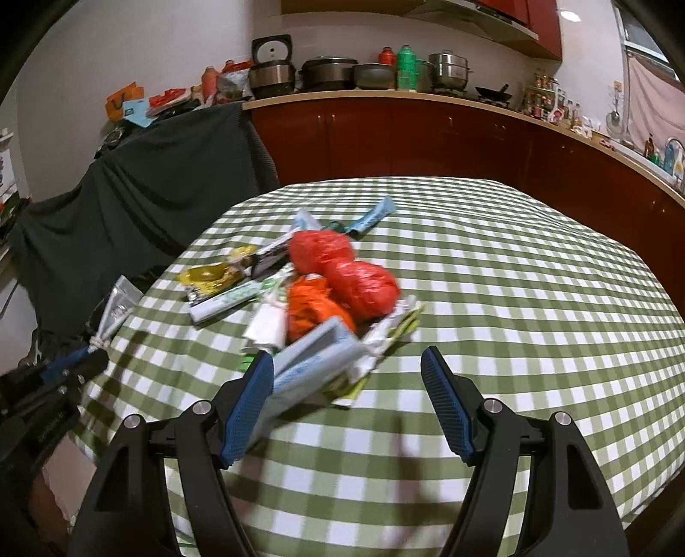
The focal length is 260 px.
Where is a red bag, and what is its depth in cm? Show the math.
Pixel: (312, 248)
Edges: (289, 253), (354, 251)
Span in pixels = sqrt((354 - 289)**2 + (253 - 251)**2) = 65 px
Physical span ~ 5.1 cm
Distance from the camera = focal length * physical span / span in pixels = 260 * 5.1 / 65 = 20.4 cm
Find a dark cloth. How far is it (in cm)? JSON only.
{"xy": [153, 194], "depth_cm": 103.8}
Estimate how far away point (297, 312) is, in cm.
16.2
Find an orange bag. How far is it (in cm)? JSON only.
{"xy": [310, 306], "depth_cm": 15.8}
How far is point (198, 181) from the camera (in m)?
1.092
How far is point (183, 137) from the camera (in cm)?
94.3
